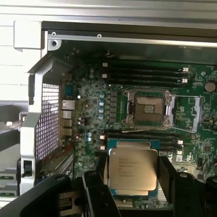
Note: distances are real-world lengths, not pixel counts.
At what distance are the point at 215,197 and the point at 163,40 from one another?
0.514ft

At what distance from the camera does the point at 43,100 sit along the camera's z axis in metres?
0.27

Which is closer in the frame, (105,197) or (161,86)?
(105,197)

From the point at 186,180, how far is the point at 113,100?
258mm

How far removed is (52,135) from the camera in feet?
0.97

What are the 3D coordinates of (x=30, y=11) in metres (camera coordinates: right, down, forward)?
(-0.161, -0.199, 0.373)

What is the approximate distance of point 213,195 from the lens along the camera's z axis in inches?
3.55

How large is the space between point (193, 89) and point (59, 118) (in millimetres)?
261

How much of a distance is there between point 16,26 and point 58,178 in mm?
180

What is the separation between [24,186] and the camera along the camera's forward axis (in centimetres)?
21.4

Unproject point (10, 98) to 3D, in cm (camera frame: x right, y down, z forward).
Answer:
(-20.7, -2.3, 38.9)

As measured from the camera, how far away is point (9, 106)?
375 millimetres

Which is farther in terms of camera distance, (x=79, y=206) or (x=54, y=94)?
(x=54, y=94)

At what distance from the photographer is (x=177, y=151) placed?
334 millimetres

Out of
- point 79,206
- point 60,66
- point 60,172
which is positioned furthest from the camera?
point 60,172

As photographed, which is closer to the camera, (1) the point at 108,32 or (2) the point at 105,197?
(2) the point at 105,197

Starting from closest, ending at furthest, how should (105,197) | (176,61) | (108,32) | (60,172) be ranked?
(105,197), (108,32), (60,172), (176,61)

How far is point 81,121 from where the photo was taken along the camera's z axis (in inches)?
14.02

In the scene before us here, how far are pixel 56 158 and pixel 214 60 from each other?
0.30 meters

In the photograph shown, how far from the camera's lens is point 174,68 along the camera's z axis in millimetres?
334

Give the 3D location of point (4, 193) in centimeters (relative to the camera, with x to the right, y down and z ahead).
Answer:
(-21.7, 17.7, 37.8)

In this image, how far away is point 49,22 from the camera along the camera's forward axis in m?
0.20

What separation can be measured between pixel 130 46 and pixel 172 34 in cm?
5.4
